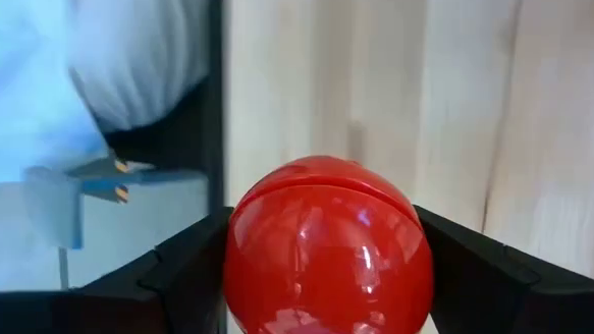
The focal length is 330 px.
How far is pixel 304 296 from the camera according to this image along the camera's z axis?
73 millimetres

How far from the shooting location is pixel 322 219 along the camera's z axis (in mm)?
75

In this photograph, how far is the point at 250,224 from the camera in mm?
81

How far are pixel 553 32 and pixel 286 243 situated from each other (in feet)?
0.570

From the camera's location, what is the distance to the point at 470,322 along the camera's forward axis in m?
0.074

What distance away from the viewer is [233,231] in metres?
0.086

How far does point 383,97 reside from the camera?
0.643ft

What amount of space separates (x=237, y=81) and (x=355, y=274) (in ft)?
0.632

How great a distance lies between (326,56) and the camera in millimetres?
208

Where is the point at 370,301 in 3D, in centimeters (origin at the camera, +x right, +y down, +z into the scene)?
(1.6, 2.9, 7.2)

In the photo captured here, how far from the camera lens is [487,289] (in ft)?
0.222

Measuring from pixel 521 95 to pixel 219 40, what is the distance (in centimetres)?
19.3

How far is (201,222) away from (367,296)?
48mm

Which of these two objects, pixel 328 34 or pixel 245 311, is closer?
pixel 245 311

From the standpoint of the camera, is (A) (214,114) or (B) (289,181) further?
(A) (214,114)

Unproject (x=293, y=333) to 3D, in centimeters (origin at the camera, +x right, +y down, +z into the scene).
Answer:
(-0.1, 3.7, 7.4)

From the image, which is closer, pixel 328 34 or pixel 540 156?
pixel 540 156

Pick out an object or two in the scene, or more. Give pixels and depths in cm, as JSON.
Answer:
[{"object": "red ball", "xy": [325, 260], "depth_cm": 7.3}]
